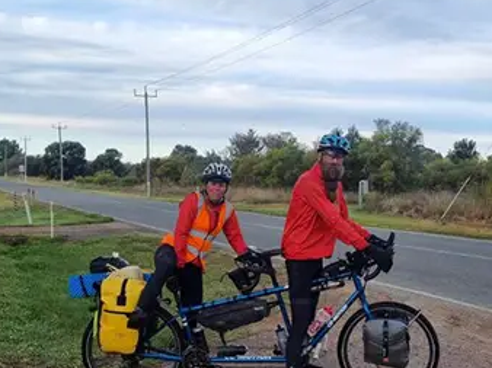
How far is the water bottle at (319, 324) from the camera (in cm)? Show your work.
Edges: (329, 305), (313, 359)
Real span ~ 40.7 cm
Span in the image = sqrt((329 - 313)**2 + (359 - 305)**2) = 56 px
Focal length ~ 750 px
Depth = focal length * real span / span in the image = 750 * 40.7 / 56 = 545.1 cm
